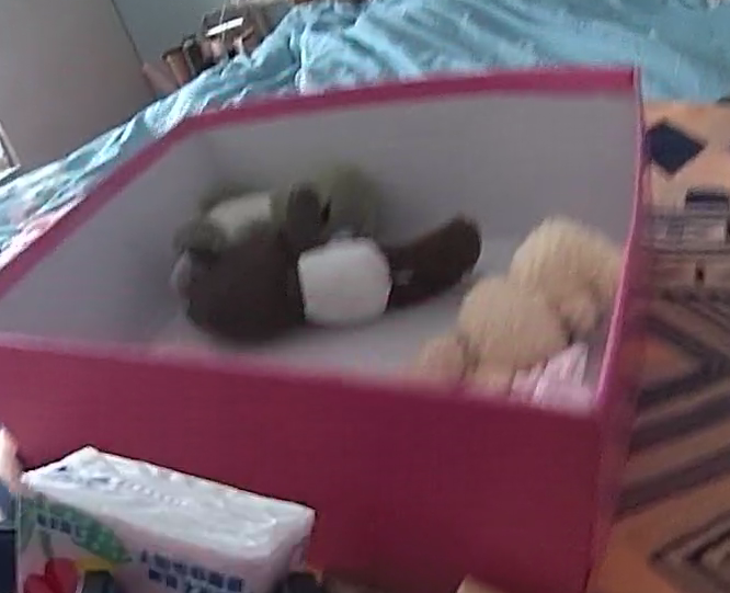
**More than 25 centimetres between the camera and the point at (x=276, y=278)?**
Yes

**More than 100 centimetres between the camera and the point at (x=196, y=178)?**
No

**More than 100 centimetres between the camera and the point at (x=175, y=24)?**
Yes

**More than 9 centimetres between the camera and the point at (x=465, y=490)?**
Yes

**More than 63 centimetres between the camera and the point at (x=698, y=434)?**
No

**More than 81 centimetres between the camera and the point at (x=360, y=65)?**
Yes

